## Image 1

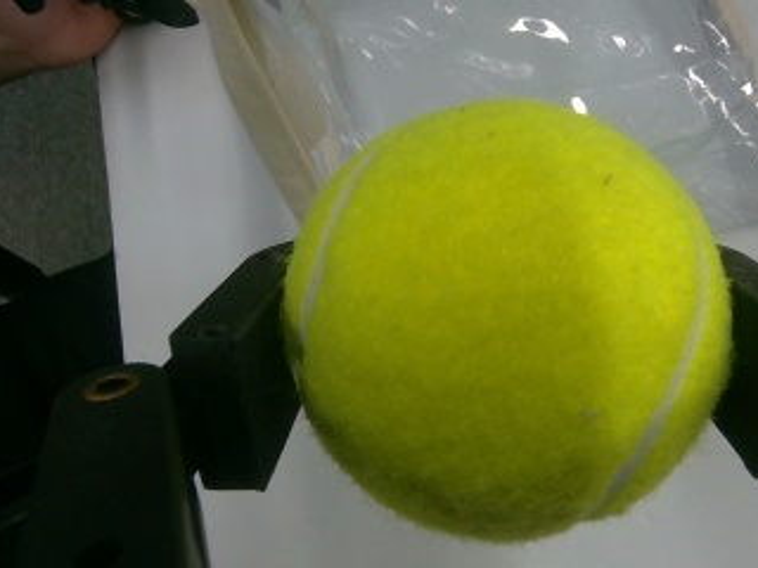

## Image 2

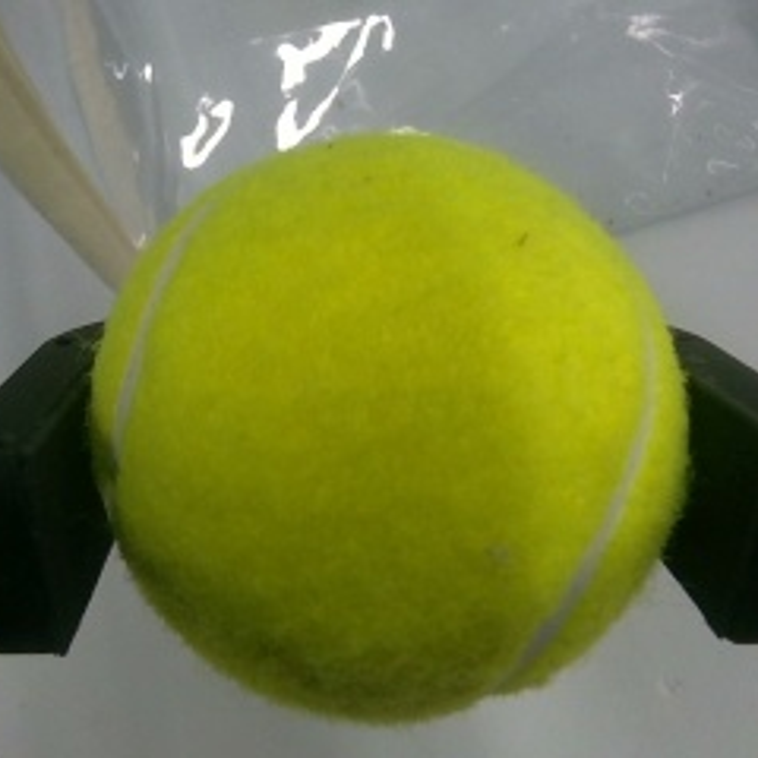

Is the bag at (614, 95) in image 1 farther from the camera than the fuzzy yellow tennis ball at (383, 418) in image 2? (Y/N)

Y

